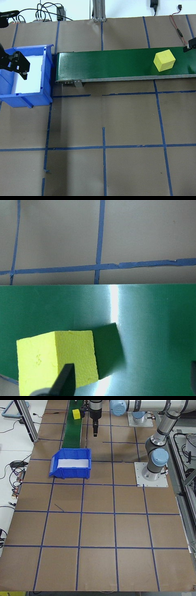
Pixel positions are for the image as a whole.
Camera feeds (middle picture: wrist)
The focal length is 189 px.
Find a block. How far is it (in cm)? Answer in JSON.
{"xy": [57, 363], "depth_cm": 18.7}
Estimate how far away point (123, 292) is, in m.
0.216
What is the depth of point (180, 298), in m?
0.185
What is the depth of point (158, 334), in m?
0.193
